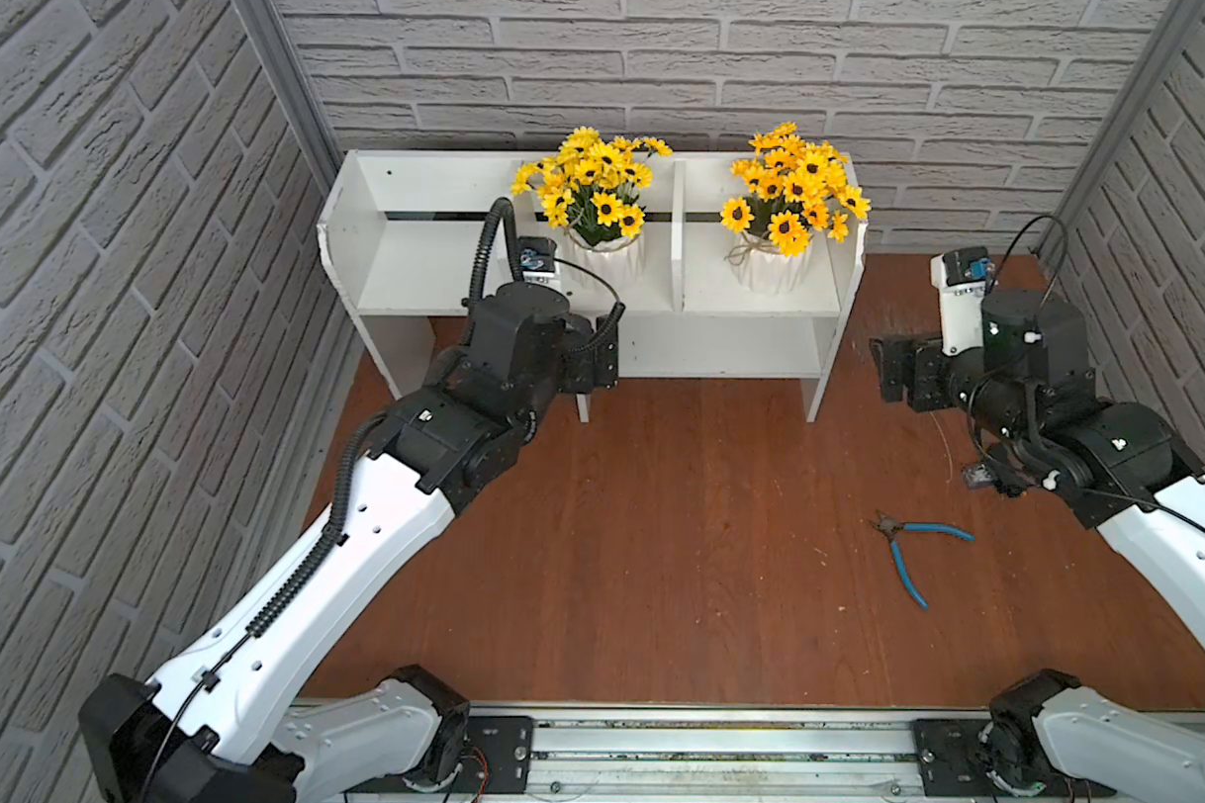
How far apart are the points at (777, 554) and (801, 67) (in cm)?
66.8
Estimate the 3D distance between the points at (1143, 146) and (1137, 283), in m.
0.20
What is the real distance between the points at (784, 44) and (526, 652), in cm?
85.0
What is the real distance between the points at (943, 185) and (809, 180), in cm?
56.7
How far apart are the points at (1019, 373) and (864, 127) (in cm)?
65.7
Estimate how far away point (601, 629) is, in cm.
84.2
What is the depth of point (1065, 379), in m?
0.52
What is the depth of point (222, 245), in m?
0.88
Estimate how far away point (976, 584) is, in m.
0.88
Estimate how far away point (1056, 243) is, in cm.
123.0
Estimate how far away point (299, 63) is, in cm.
100.6
